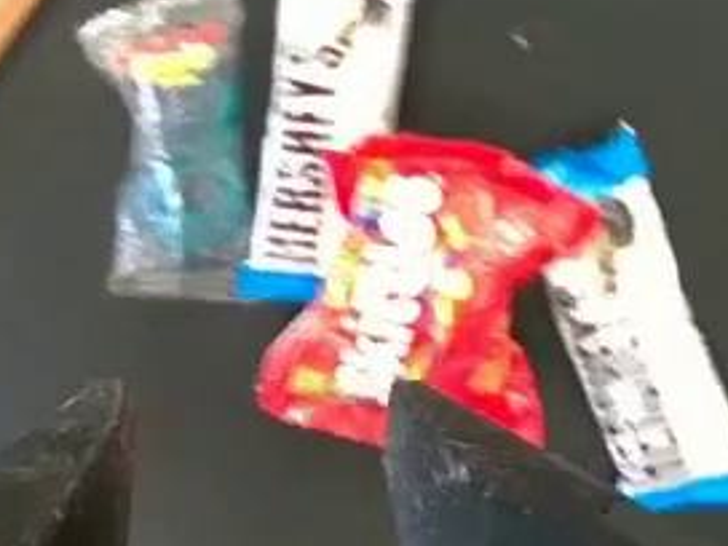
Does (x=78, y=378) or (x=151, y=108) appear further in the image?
(x=78, y=378)

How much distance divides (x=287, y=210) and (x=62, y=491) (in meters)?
0.141

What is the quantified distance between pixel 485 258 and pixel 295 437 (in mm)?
70

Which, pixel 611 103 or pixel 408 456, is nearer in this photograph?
pixel 408 456

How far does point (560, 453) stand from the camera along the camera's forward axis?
22.7cm

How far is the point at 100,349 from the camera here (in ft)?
0.729

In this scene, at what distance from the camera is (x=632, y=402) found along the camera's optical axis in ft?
0.712

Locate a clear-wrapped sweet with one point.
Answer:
(172,148)

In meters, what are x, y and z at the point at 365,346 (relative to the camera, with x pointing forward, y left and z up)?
(0.202, 0.001, -0.017)

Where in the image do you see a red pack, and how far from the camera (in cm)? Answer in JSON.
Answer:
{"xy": [416, 295], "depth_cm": 19.8}

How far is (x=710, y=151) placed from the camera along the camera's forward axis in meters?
0.215

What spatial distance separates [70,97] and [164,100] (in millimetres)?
31

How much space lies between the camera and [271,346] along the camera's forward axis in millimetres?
223

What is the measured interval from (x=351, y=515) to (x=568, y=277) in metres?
0.082

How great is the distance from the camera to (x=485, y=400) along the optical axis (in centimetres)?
20.6

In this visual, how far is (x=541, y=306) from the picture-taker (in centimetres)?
21.9

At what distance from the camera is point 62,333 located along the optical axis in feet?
0.727

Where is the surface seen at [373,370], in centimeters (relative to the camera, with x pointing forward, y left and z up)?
(20.4, -0.1, -2.2)

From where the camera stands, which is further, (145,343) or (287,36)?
(145,343)
